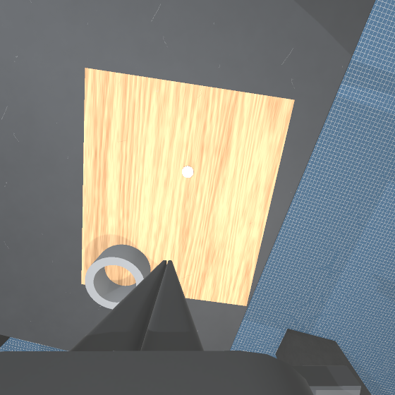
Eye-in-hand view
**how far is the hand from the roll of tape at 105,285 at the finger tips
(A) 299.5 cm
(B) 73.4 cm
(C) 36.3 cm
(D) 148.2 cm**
(C)

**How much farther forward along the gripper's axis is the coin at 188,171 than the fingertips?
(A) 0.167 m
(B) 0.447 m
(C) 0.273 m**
(C)

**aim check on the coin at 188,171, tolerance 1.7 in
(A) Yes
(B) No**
(A)

